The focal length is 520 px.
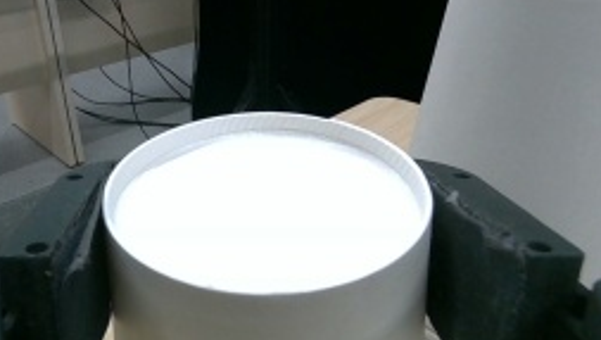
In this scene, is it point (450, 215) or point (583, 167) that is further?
point (583, 167)

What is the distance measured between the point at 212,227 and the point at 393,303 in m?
0.029

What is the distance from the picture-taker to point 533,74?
13.1 cm

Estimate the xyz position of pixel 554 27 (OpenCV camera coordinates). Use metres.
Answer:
(0.057, -0.032, 0.126)

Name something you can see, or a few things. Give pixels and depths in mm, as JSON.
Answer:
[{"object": "top cup", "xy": [269, 267], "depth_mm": 74}]

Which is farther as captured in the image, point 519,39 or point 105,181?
point 519,39

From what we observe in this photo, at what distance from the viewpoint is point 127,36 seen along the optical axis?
160.6 centimetres

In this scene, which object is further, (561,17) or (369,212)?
(561,17)

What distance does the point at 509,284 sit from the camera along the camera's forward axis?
0.247ft

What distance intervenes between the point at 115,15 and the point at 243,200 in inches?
65.39

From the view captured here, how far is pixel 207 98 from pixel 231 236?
4.831 feet

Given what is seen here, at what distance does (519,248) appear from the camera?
74 mm

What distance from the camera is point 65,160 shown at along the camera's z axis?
1.638 meters

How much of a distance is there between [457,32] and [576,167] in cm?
4.5

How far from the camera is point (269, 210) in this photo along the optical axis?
0.086 meters

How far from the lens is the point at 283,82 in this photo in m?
1.471

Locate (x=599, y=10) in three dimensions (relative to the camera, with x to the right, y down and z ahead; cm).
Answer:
(6.4, -3.5, 12.2)

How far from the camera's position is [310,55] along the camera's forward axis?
4.595 feet
